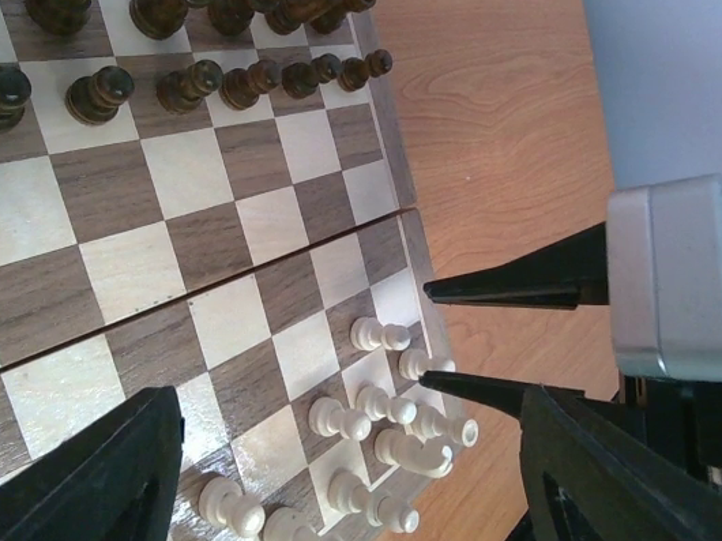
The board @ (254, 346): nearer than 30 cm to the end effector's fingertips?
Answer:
yes
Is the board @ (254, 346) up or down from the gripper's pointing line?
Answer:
down
